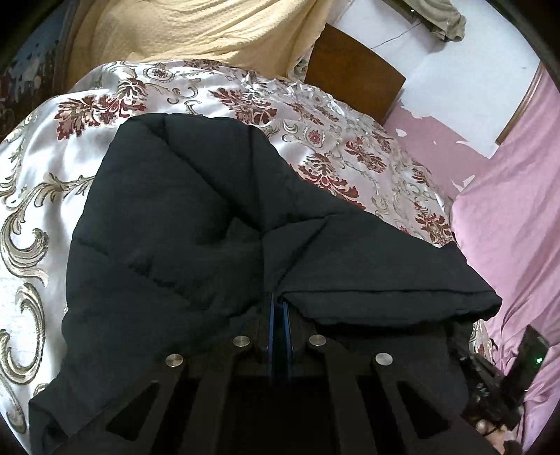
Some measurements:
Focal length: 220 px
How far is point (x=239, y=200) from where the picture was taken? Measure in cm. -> 15.0
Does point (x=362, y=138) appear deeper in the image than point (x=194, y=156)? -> Yep
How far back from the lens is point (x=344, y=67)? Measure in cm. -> 98.7
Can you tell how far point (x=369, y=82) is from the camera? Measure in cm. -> 105.9
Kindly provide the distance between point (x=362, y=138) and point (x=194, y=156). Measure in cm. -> 67.9
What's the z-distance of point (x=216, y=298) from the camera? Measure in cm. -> 10.5
